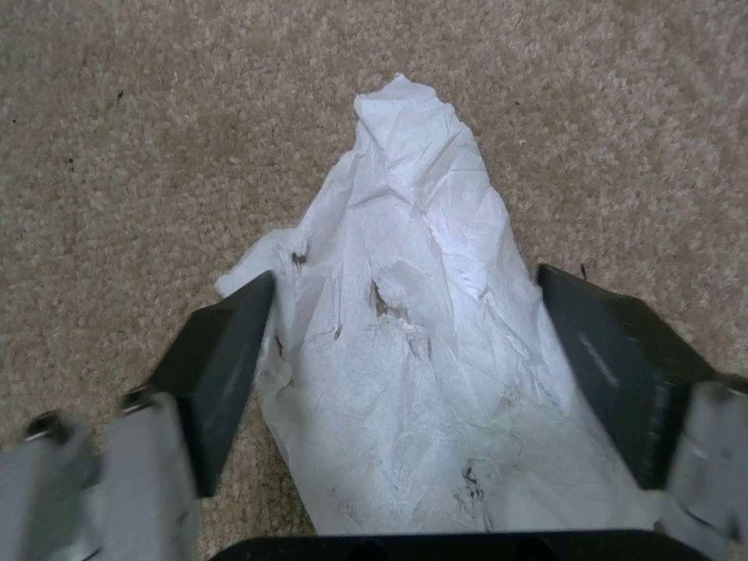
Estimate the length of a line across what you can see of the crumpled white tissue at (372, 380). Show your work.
True size ≈ 9.4 cm
Opposite edges: (271, 433), (541, 293)
Apparent size = √((541 − 271)² + (433 − 293)²) = 304 px
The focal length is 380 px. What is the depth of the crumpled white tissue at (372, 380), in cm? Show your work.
Depth = focal length × true size ÷ apparent size = 380 × 9.4 ÷ 304 = 11.8 cm
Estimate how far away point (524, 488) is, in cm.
10.8
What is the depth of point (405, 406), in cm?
11.5
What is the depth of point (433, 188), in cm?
12.7
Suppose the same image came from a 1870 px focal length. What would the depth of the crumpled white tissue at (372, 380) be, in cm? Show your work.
Depth = focal length × true size ÷ apparent size = 1870 × 9.4 ÷ 304 = 57.8 cm
